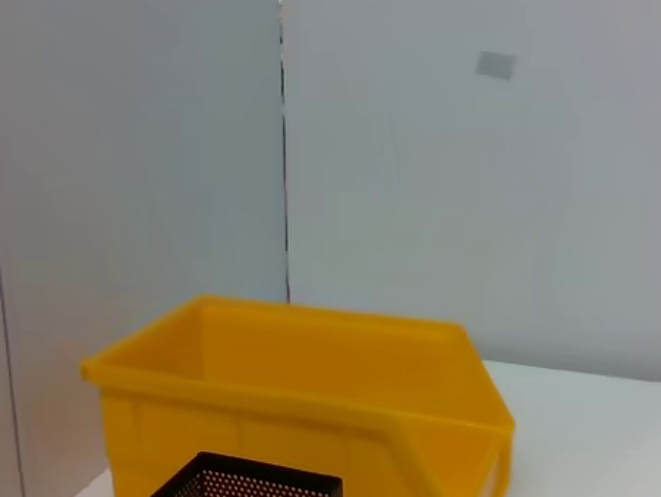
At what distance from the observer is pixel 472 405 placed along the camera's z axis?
0.556m

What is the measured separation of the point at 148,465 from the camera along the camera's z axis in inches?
19.60

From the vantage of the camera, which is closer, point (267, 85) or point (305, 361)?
point (305, 361)

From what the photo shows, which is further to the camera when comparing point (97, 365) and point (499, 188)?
point (499, 188)

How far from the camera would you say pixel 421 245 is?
852mm

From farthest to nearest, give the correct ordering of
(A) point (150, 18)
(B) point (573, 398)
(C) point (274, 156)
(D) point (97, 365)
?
(C) point (274, 156), (B) point (573, 398), (A) point (150, 18), (D) point (97, 365)

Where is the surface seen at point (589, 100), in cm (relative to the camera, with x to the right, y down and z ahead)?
(21.6, -12.4, 77.1)

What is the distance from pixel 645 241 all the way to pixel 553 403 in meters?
0.164

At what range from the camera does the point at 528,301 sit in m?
0.830

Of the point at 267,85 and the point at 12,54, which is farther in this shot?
the point at 267,85

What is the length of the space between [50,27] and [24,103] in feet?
0.174

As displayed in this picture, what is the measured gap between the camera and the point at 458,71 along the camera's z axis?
2.629ft

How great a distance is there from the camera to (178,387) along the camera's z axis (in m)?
0.471

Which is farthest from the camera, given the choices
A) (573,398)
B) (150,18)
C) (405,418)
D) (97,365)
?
(573,398)

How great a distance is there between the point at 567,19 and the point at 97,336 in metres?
0.461

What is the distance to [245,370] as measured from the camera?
0.605 m

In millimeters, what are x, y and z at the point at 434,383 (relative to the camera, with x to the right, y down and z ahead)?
(64, 84, 561)

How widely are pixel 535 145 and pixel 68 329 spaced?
43.6 cm

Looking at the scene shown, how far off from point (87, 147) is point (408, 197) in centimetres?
35.2

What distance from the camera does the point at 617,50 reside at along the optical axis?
755 millimetres

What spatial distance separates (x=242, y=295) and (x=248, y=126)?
0.154 meters

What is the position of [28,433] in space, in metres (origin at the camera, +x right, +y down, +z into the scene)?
(-0.188, 0.115, 0.545)

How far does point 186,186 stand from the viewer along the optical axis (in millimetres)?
706
